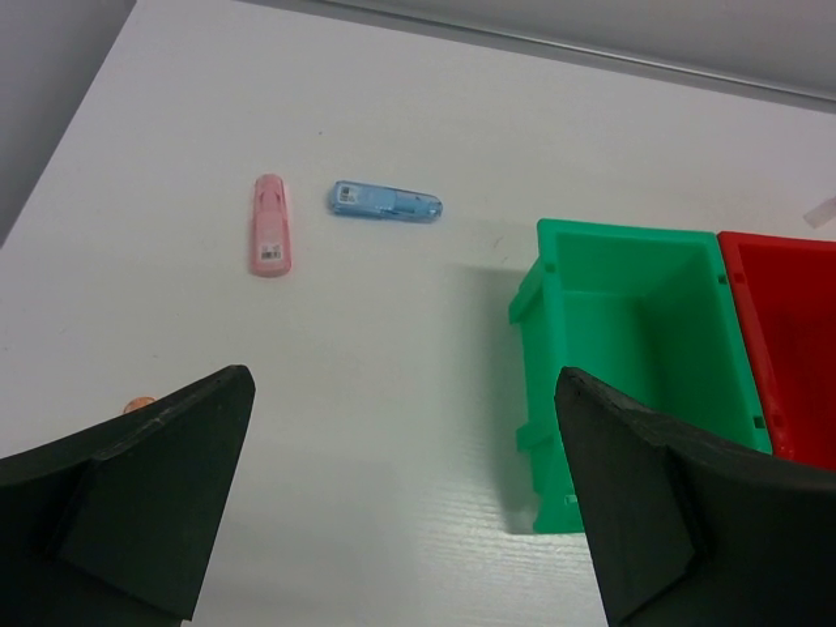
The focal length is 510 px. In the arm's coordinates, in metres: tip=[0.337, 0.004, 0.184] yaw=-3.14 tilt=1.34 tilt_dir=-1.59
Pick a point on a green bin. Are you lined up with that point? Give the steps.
Green bin: pixel (627, 354)
Spot straight below the gripper: (380, 477)
Offset right in the image ≈ 0.174 m
Offset up in the image ≈ 0.088 m
Image right, in the arm's axes = (cos(yaw), sin(yaw)) = (cos(-3.14), sin(-3.14)) = (-1.000, -0.002)
Image up, in the arm's axes = (-sin(yaw), cos(yaw)) = (0.002, -1.000)
Move = offset right × image right + offset up × image up = 0.174 × (-1.000, -0.002) + 0.088 × (0.002, -1.000) = (-0.174, -0.088) m
Target = tip + move = (0.337, 0.004) + (-0.174, -0.088) = (0.163, -0.084) m
Distance to move = √((-0.174)² + (-0.088)²) = 0.195 m
Lined up (within 0.02 m)? 0.195 ≥ 0.02, so no
